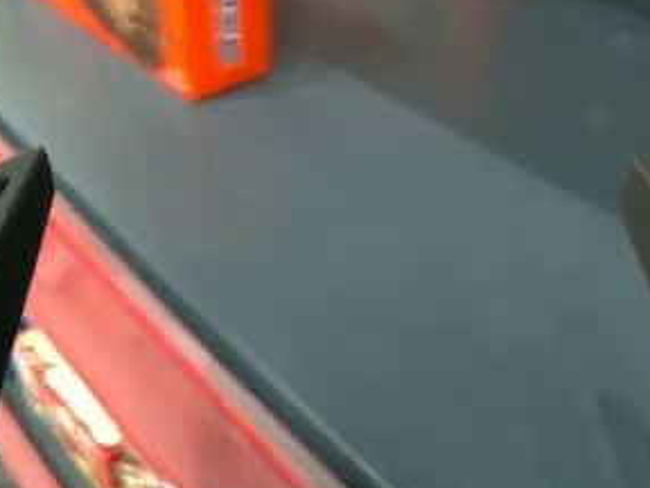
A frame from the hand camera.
In this picture, how far from the camera is the grey shelf at x=475, y=265 in cm? Digits only.

26.0

How far is point x=493, y=462 from where the picture was taken in cm? Digits only.

21.0

What's the z-distance of point x=195, y=102 from the camera in cm? Digits only.

32.2

Camera-wise, point x=438, y=71 or point x=508, y=430, which is closer?

point x=508, y=430

Find the distance between point x=120, y=272 and point x=344, y=279. [cm] Digits only.

8.1

Camera distance of point x=344, y=279 in cm? Digits only.

25.5

